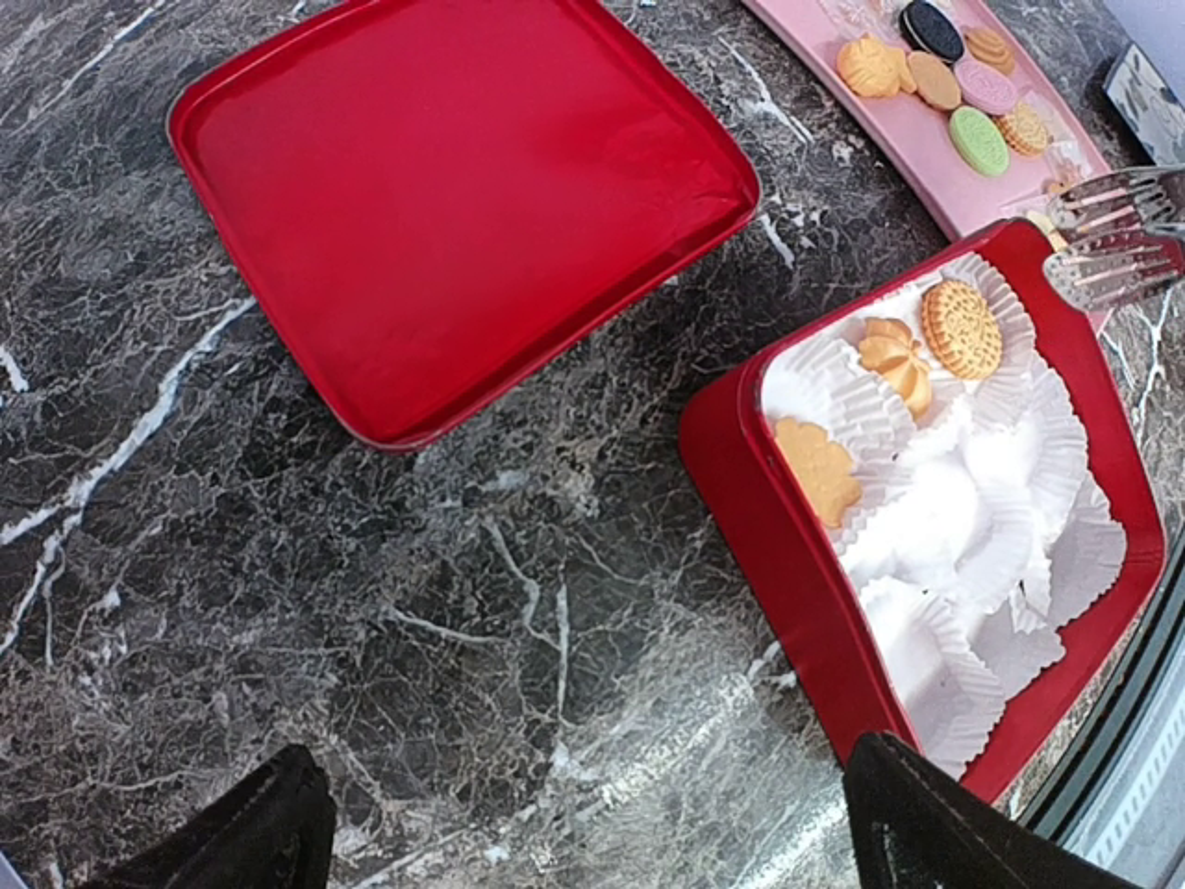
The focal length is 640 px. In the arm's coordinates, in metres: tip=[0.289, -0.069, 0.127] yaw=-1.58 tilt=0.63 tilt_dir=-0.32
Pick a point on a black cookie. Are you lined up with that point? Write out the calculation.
Black cookie: pixel (928, 28)
Spot straight below the gripper: (515, 671)
Offset right in the image ≈ 0.236 m
Offset up in the image ≈ 0.332 m
Image right, in the arm's axes = (cos(yaw), sin(yaw)) = (cos(-1.58), sin(-1.58)) = (-0.009, -1.000)
Image up, in the arm's axes = (-sin(yaw), cos(yaw)) = (1.000, -0.009)
Move = offset right · image right + offset up · image up = 0.236 · (-0.009, -1.000) + 0.332 · (1.000, -0.009) = (0.330, -0.239) m
Goal = tip + move = (0.289, -0.069) + (0.330, -0.239) = (0.619, -0.308) m
Distance to move = √(0.330² + (-0.239)²) = 0.407 m
Lined up (within 0.02 m)? 0.407 ≥ 0.02, so no
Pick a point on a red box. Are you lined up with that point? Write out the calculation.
Red box: pixel (774, 536)
Spot straight below the gripper: (515, 671)
Offset right in the image ≈ 0.075 m
Offset up in the image ≈ 0.043 m
Image right, in the arm's axes = (cos(yaw), sin(yaw)) = (cos(-1.58), sin(-1.58)) = (-0.009, -1.000)
Image up, in the arm's axes = (-sin(yaw), cos(yaw)) = (1.000, -0.009)
Move = offset right · image right + offset up · image up = 0.075 · (-0.009, -1.000) + 0.043 · (1.000, -0.009) = (0.042, -0.075) m
Goal = tip + move = (0.289, -0.069) + (0.042, -0.075) = (0.331, -0.144) m
Distance to move = √(0.042² + (-0.075)²) = 0.086 m
Lined up (within 0.02 m)? 0.086 ≥ 0.02, so no
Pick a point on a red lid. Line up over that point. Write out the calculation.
Red lid: pixel (441, 184)
Spot straight below the gripper: (515, 671)
Offset right in the image ≈ -0.030 m
Offset up in the image ≈ 0.175 m
Image right, in the arm's axes = (cos(yaw), sin(yaw)) = (cos(-1.58), sin(-1.58)) = (-0.009, -1.000)
Image up, in the arm's axes = (-sin(yaw), cos(yaw)) = (1.000, -0.009)
Move = offset right · image right + offset up · image up = -0.030 · (-0.009, -1.000) + 0.175 · (1.000, -0.009) = (0.175, 0.028) m
Goal = tip + move = (0.289, -0.069) + (0.175, 0.028) = (0.464, -0.041) m
Distance to move = √(0.175² + 0.028²) = 0.177 m
Already lined up (within 0.02 m)? 0.177 ≥ 0.02, so no
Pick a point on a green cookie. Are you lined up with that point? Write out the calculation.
Green cookie: pixel (976, 137)
Spot straight below the gripper: (515, 671)
Offset right in the image ≈ 0.251 m
Offset up in the image ≈ 0.255 m
Image right, in the arm's axes = (cos(yaw), sin(yaw)) = (cos(-1.58), sin(-1.58)) = (-0.009, -1.000)
Image up, in the arm's axes = (-sin(yaw), cos(yaw)) = (1.000, -0.009)
Move = offset right · image right + offset up · image up = 0.251 · (-0.009, -1.000) + 0.255 · (1.000, -0.009) = (0.253, -0.253) m
Goal = tip + move = (0.289, -0.069) + (0.253, -0.253) = (0.542, -0.322) m
Distance to move = √(0.253² + (-0.253)²) = 0.358 m
Lined up (within 0.02 m)? 0.358 ≥ 0.02, so no
